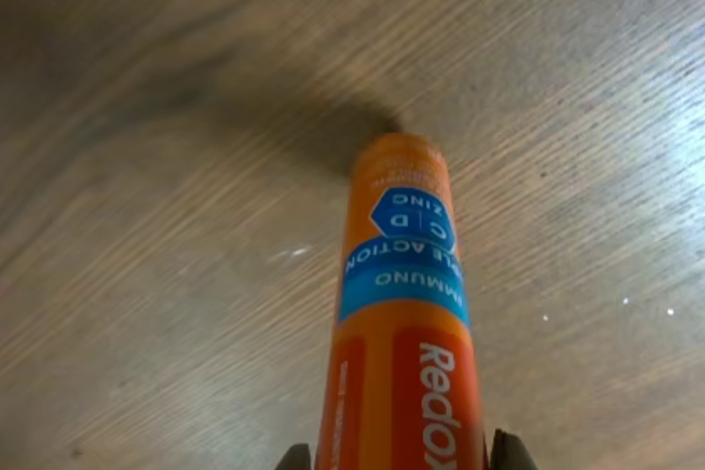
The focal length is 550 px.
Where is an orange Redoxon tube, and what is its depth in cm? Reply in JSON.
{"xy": [400, 375], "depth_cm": 8.3}
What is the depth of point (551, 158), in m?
0.168
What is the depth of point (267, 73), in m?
0.157
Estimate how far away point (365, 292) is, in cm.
10.1
